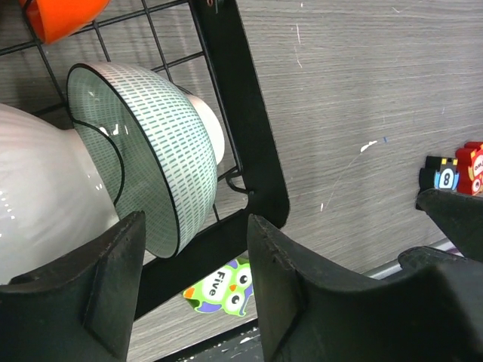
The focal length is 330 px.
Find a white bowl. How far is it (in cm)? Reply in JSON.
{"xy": [126, 102], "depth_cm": 13.0}
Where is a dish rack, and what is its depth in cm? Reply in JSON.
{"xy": [219, 243], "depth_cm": 23.3}
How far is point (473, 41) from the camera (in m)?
0.416
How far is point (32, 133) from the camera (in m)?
0.128
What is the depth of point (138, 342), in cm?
26.9
